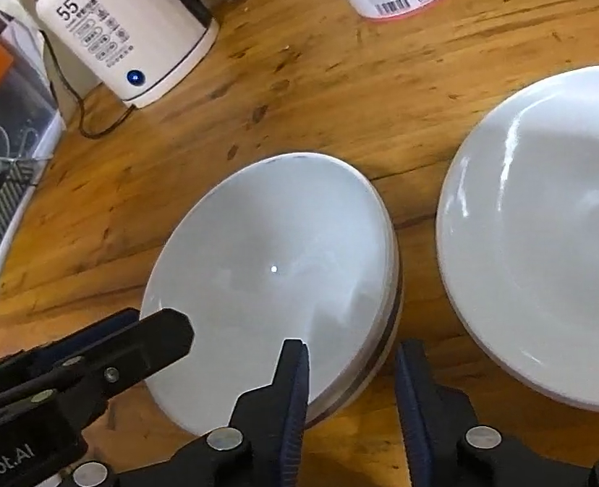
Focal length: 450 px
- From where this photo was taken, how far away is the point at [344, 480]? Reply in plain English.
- Around 16.2 centimetres.
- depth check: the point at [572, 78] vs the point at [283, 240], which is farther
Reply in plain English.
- I'd go with the point at [283, 240].
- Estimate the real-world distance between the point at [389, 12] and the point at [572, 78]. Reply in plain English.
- It's about 20.8 centimetres.
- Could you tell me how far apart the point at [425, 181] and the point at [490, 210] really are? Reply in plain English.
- Roughly 8.7 centimetres in a straight line.
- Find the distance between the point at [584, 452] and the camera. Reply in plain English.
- That's 11.8 centimetres.
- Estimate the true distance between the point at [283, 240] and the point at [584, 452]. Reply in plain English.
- roughly 13.8 centimetres
